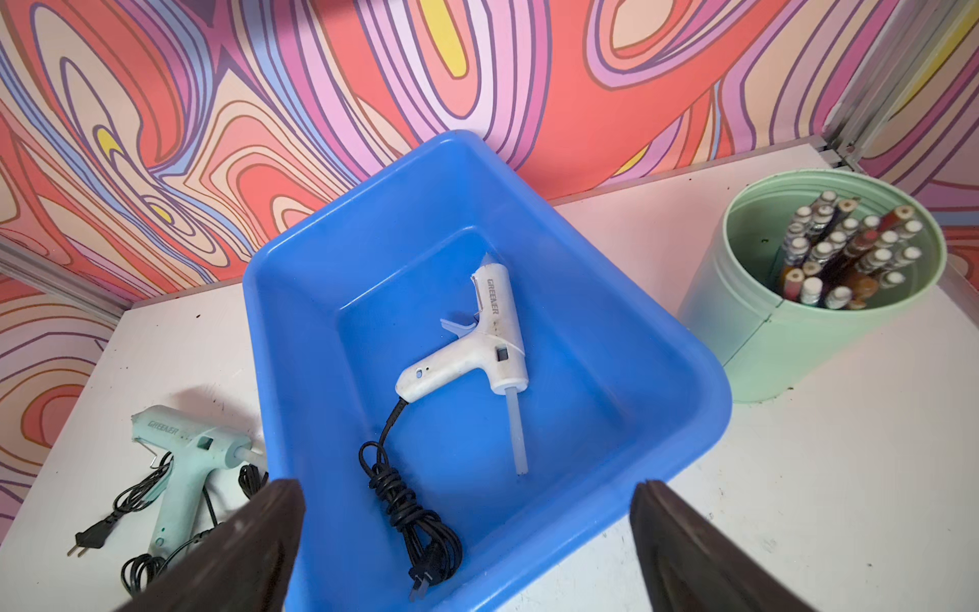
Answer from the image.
Side of the white glue gun located at (487,347) with respect to the end effector: left or right? Tell me briefly. Answer: Should be right.
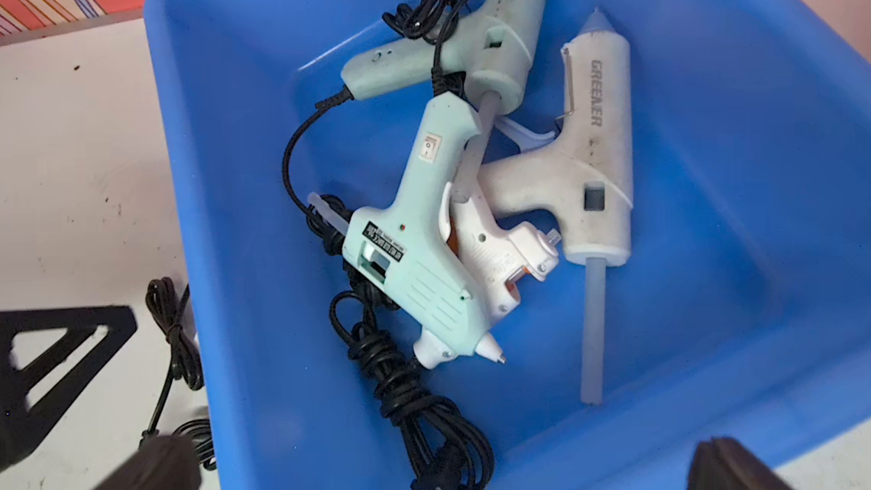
Side of the blue storage box located at (836,187) with respect to the end effector: left or right? Tell me briefly. Answer: Should be right.
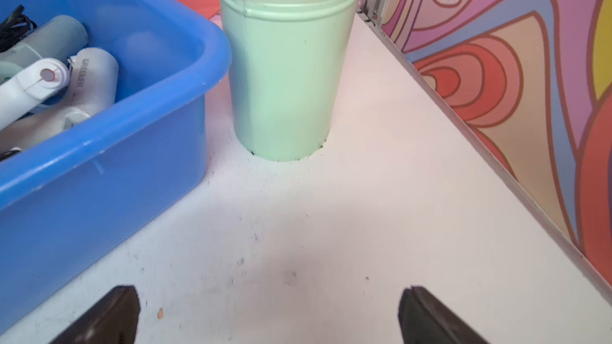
Side of the blue storage box located at (4,236) with respect to the end effector: left or right? Tell me briefly. Answer: Should be left.
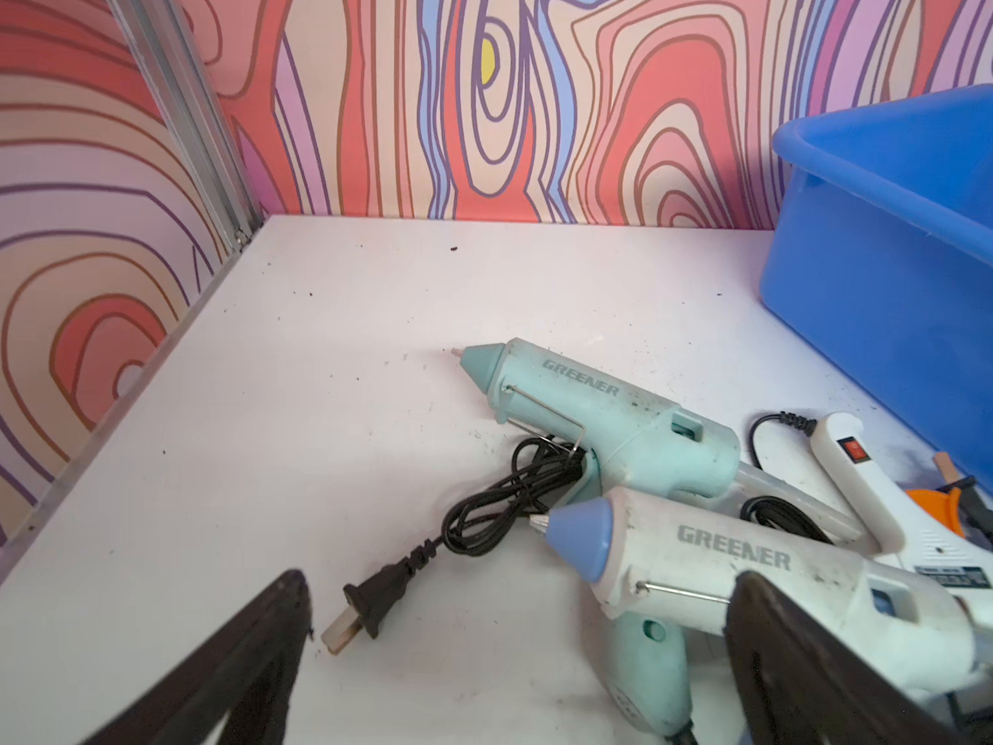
Side of the pale blue glue gun located at (658,449) with respect to the end effector: left or right? Tell me briefly. Answer: Should be right.
